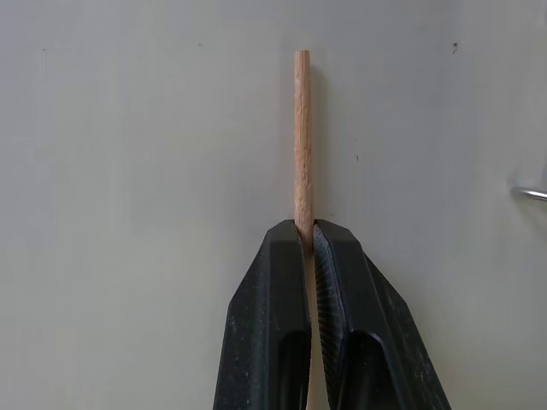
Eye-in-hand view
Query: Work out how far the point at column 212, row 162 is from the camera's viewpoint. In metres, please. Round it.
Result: About 0.10 metres.
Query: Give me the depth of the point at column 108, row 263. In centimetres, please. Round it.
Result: That's 10 centimetres.
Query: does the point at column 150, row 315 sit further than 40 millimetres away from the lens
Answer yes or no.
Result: Yes.
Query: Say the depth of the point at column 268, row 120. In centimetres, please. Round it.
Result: The point at column 268, row 120 sits about 10 centimetres away.
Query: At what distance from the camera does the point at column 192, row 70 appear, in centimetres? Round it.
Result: Around 10 centimetres.
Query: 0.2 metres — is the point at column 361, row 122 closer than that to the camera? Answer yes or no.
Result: Yes.
